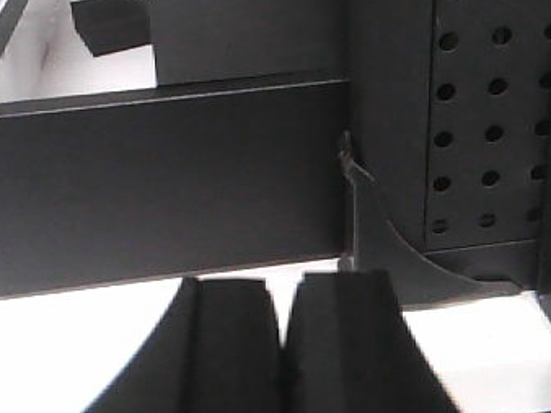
Check: point (491, 77) nearer than 54 centimeters to camera? Reply YES or NO.
YES
Work out how far point (460, 291) is from the camera's viewpoint.
about 27.5 centimeters
From the camera's point of view, which is nearer: point (165, 165) or point (232, 283)?
point (232, 283)
